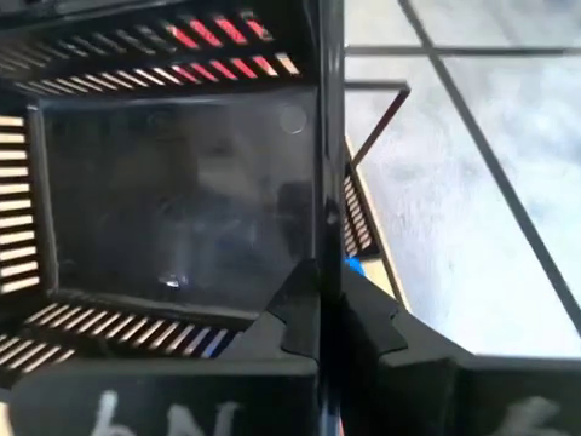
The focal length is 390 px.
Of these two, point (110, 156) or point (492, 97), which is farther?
point (492, 97)

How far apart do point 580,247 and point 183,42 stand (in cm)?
193.5

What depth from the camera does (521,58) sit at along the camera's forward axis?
2136mm

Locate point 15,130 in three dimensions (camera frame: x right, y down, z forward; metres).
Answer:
(-0.151, -0.048, 0.202)

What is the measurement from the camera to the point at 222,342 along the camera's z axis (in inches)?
6.77

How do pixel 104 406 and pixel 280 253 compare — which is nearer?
pixel 104 406

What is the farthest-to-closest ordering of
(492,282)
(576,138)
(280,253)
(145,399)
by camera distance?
1. (576,138)
2. (492,282)
3. (280,253)
4. (145,399)

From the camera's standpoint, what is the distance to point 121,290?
20.6 cm

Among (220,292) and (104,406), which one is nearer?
(104,406)

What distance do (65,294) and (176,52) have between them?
0.15m

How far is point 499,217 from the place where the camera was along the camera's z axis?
157.1cm

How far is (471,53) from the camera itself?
2.05 meters

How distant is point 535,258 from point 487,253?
0.23 meters

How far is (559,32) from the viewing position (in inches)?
93.03

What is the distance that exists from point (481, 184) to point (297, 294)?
1.74 metres

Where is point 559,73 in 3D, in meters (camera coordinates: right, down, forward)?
(1.473, -0.793, 2.162)

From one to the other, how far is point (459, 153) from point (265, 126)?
1.69 meters

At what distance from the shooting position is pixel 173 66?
0.16 meters

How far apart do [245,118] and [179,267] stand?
81 mm

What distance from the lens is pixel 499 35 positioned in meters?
2.20

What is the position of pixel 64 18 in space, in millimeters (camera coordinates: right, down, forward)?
(-78, -68, 127)

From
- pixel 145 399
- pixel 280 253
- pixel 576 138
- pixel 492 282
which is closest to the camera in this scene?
pixel 145 399

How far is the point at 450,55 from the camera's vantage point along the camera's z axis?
2.00 metres
